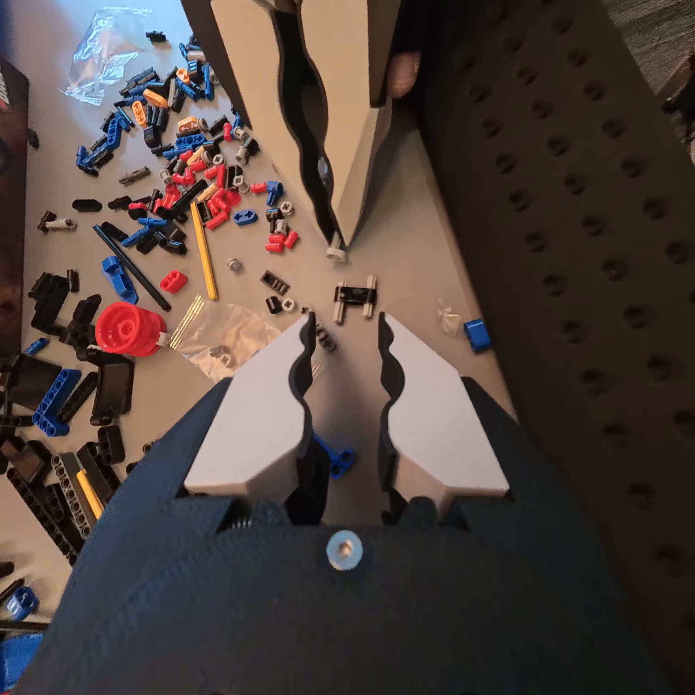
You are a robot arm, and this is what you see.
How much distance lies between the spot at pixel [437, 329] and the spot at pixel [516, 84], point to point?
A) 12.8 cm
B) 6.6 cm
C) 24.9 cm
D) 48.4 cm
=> A) 12.8 cm
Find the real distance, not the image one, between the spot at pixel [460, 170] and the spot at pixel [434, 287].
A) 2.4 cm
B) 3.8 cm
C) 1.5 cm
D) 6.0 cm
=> D) 6.0 cm
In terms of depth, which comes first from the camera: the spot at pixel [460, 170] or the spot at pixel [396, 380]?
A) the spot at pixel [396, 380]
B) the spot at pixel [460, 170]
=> A) the spot at pixel [396, 380]
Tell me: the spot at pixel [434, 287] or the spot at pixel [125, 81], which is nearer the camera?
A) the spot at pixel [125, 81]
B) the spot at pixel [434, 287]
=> B) the spot at pixel [434, 287]
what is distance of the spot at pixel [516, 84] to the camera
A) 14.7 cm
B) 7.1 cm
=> A) 14.7 cm
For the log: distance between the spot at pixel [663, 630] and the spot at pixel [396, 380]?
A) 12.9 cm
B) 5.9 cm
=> A) 12.9 cm
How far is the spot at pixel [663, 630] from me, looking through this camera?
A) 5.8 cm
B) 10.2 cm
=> B) 10.2 cm
